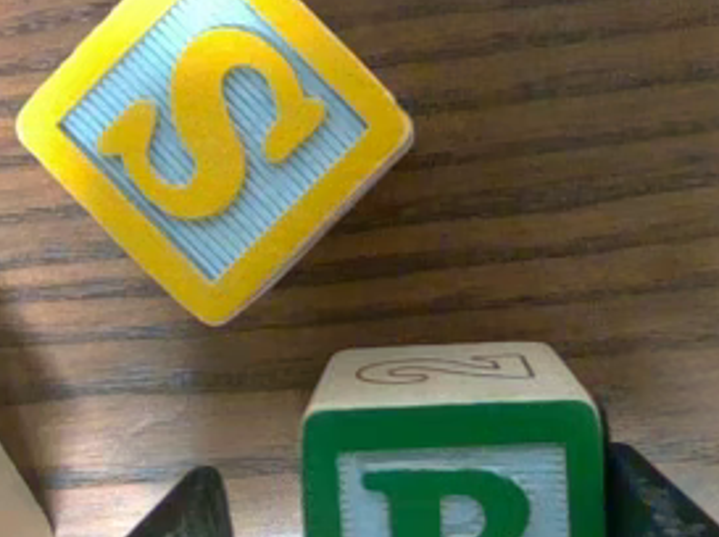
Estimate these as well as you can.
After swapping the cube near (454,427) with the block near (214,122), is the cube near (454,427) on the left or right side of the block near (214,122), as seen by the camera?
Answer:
left
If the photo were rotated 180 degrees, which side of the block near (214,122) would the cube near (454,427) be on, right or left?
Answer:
left
